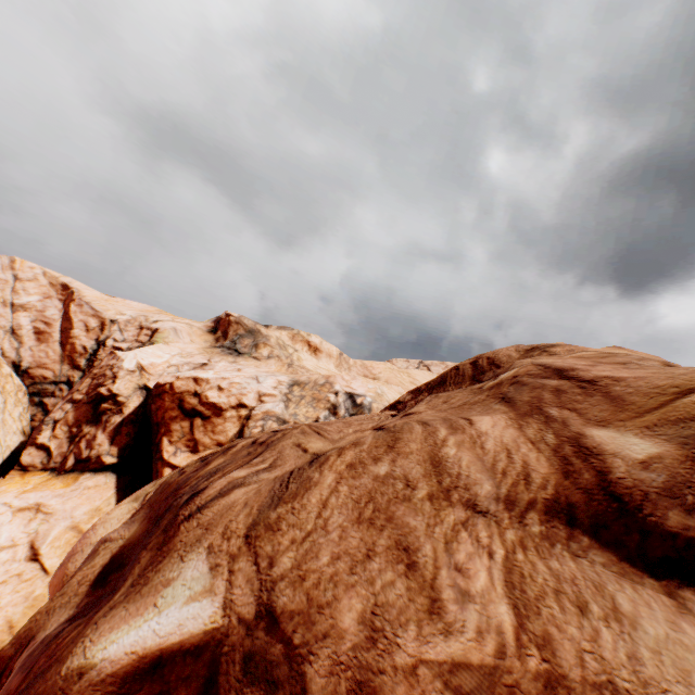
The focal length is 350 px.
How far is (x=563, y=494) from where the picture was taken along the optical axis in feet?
15.3

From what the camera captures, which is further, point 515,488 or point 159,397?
point 159,397

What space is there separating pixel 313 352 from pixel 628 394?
37.3m

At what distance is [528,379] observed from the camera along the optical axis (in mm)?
7895

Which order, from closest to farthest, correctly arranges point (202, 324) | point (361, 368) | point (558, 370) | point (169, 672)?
point (169, 672) < point (558, 370) < point (202, 324) < point (361, 368)

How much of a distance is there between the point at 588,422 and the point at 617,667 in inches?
141

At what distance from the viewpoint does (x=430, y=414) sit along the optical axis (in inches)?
316

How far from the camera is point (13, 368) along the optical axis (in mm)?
31656

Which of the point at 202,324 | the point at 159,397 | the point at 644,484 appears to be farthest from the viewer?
the point at 202,324

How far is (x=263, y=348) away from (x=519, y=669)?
3494cm

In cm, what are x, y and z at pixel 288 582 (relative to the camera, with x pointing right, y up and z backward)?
(-68, -269, -397)

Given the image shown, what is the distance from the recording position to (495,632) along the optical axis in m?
3.36

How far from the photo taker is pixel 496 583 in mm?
3857

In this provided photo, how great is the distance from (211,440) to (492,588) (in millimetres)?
22782

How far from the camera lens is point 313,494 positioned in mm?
4945

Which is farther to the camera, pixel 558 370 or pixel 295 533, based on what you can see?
pixel 558 370

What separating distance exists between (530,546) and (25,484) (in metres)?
29.7

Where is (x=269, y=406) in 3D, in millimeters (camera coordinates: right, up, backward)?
(-5523, -4210, -24719)

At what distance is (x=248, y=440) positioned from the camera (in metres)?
10.4

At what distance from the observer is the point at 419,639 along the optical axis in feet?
11.2

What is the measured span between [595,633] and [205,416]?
23.9 m

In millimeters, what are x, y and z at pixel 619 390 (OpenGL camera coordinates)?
(4862, -767, -6211)

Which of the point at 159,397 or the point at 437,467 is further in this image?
the point at 159,397
